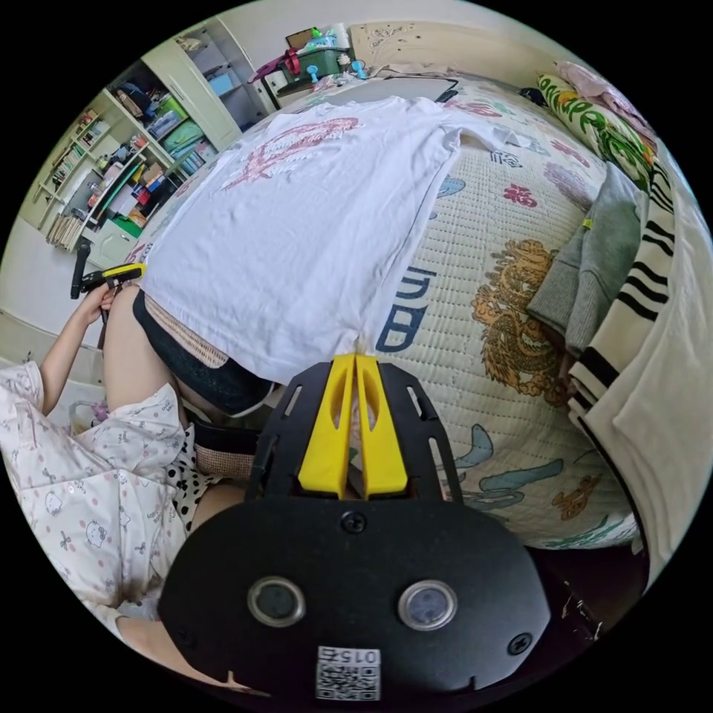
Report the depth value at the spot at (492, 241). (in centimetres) About 16.5 centimetres
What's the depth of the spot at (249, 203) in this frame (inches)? About 9.9 inches
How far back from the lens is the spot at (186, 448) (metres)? About 0.398 metres
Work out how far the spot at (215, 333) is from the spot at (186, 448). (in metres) About 0.400 metres
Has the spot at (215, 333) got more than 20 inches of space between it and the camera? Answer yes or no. No
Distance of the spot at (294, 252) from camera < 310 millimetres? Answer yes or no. Yes
